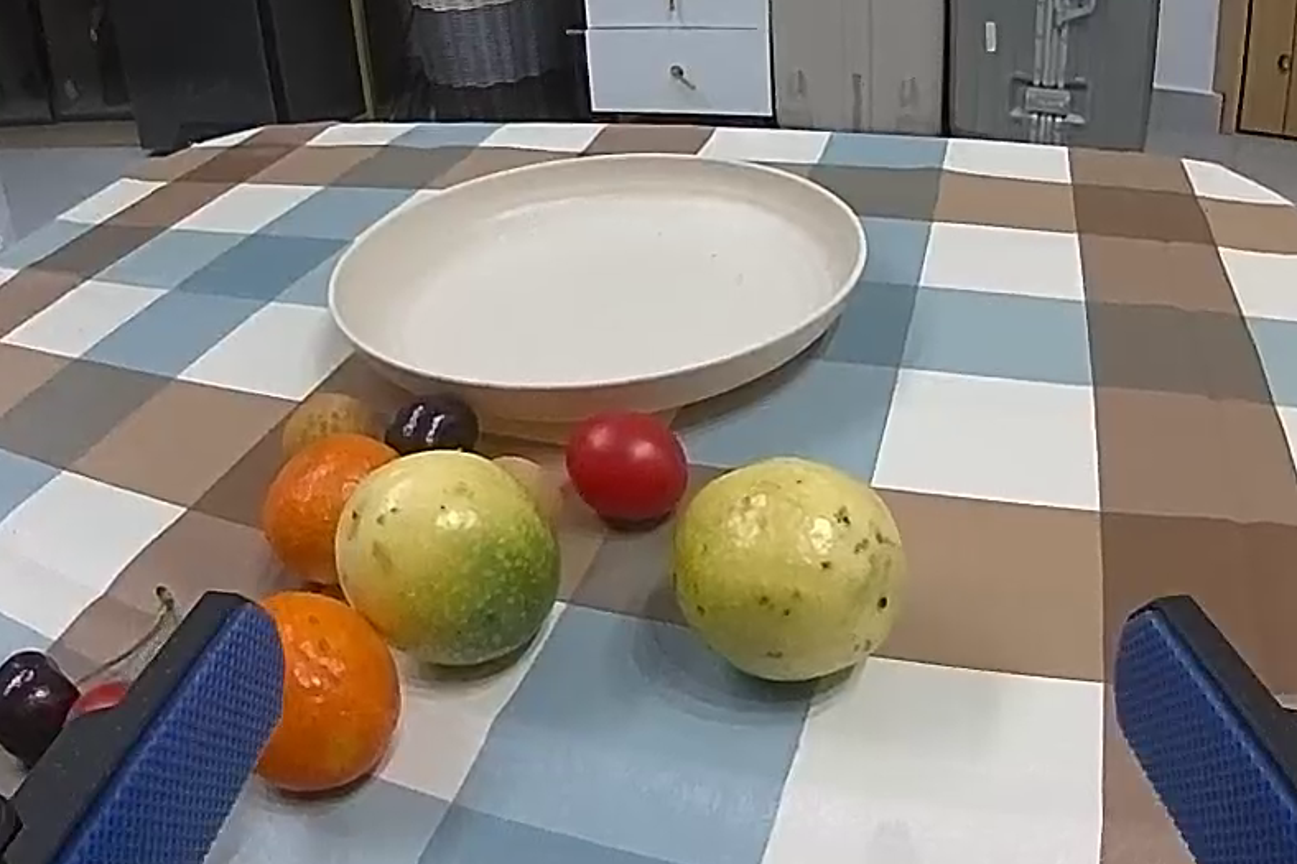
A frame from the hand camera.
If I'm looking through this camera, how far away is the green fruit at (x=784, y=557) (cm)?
21.7 centimeters.
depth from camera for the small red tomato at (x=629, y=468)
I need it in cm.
29.0 centimeters.
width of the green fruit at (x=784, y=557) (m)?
0.053 meters.
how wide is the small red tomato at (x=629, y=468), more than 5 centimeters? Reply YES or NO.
NO.
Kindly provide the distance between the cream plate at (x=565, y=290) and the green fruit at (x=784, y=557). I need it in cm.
24.5 centimeters.
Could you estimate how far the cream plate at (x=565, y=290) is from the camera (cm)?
44.0 centimeters.
